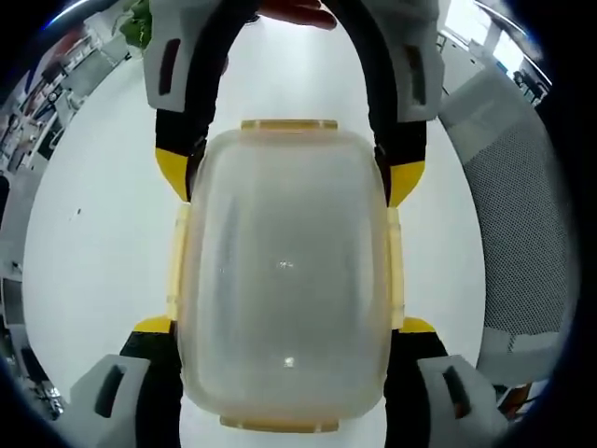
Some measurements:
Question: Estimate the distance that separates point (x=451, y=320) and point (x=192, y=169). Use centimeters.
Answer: Around 25.4 centimeters.

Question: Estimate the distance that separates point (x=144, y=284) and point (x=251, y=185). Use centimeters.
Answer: Around 15.3 centimeters.

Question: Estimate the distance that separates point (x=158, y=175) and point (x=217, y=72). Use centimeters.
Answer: Around 18.4 centimeters.

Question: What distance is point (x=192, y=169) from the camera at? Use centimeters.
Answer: Around 9.7 centimeters.

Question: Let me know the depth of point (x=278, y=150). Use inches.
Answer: Around 6.4 inches.

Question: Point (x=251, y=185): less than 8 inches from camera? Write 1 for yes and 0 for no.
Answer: 1

